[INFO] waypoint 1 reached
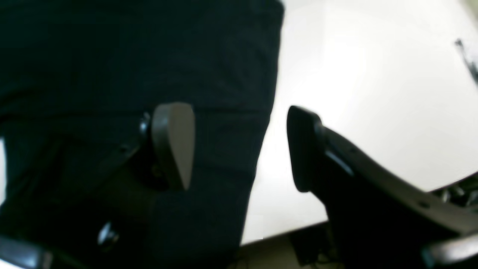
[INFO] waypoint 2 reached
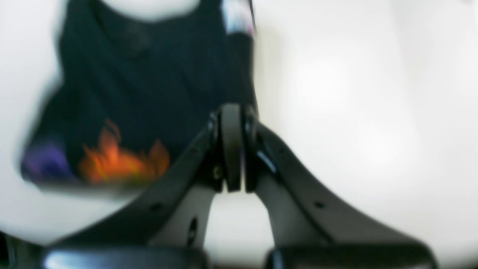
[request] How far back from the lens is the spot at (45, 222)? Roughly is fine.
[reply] 194 millimeters
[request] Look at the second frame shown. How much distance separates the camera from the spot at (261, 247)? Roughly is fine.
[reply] 175 millimeters
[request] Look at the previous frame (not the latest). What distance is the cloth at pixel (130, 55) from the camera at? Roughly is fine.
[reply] 227 millimeters
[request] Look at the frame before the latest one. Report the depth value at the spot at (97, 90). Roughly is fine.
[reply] 203 millimeters
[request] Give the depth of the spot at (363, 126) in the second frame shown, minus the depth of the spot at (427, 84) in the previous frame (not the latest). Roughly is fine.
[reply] -184 millimeters
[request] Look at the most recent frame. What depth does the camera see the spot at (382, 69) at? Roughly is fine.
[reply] 206 millimeters
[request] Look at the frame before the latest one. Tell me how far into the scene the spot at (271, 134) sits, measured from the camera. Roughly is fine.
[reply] 241 millimeters
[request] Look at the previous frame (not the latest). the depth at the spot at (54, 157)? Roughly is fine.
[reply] 171 millimeters
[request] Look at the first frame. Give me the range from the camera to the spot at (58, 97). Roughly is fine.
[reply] 190 millimeters
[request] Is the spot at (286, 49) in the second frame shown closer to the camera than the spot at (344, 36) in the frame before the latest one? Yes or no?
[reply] yes
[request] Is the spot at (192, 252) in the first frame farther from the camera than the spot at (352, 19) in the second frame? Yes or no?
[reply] no
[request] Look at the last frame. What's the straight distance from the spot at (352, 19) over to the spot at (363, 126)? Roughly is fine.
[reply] 125 millimeters
